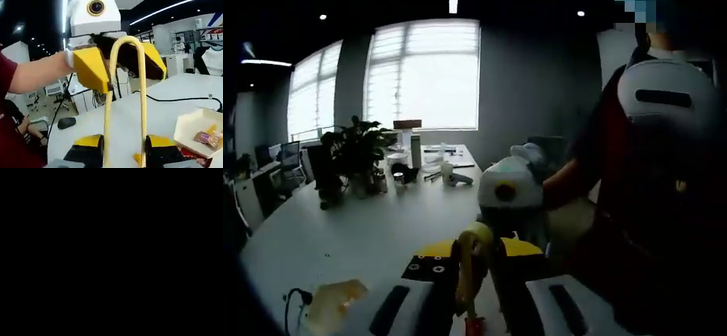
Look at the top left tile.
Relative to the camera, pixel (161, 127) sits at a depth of 0.35 m.
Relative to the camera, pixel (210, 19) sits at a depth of 2.78 m.
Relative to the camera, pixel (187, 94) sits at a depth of 0.52 m.
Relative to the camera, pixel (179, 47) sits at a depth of 3.68 m.
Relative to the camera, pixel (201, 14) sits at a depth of 3.09 m.
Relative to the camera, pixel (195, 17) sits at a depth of 3.32 m.
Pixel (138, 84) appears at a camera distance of 3.41 m.
